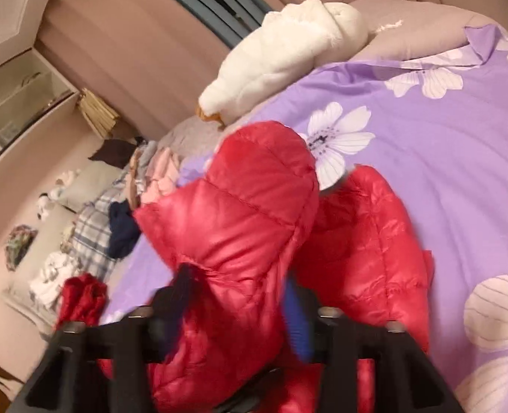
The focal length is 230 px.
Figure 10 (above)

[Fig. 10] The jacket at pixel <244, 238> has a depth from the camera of 11.6 cm.
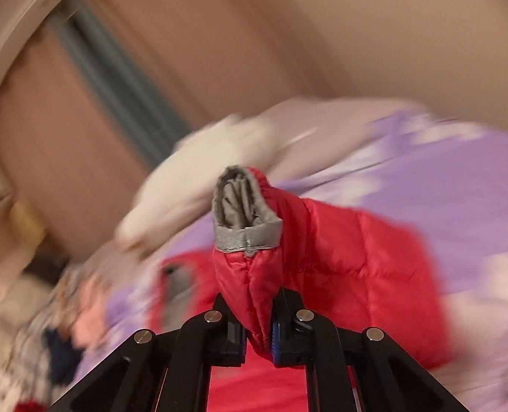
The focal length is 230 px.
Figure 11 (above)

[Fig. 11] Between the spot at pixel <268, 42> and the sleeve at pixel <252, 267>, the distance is 138.3 cm.
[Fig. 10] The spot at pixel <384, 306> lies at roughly 13.4 cm from the camera.
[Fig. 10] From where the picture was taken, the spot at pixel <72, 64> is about 110.4 cm away.
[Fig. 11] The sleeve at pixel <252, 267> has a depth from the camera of 7.5 cm.
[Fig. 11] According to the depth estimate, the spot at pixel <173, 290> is 46.6 cm from the camera.
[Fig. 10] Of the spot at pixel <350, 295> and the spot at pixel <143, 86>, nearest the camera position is the spot at pixel <350, 295>.
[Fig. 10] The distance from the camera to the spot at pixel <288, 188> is 13.4 cm.
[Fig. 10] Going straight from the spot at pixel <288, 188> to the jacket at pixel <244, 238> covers 4.1 cm.
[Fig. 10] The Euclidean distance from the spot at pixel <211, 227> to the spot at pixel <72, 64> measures 204.3 cm.
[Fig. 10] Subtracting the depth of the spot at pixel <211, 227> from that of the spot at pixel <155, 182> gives 66.3 cm.
